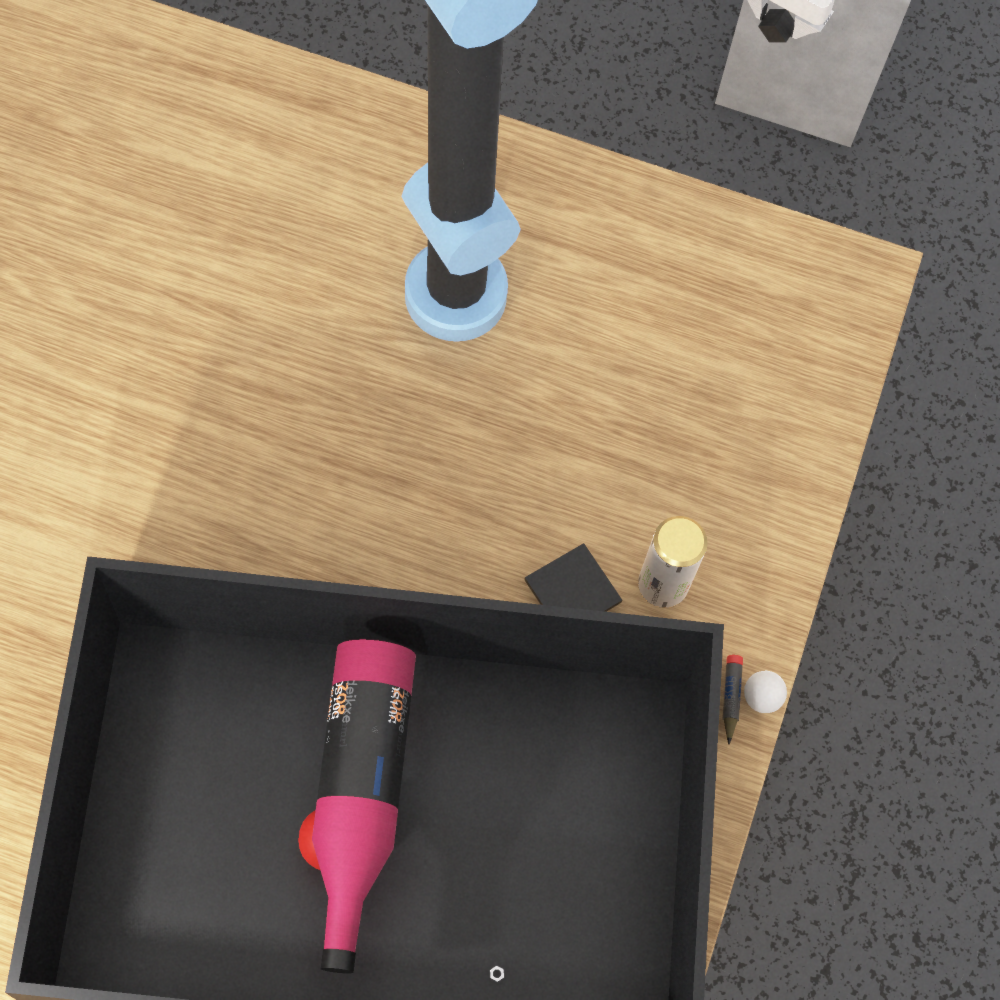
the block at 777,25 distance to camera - 1.92 m
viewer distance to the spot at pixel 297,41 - 2.97 m
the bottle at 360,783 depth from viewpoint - 1.73 m
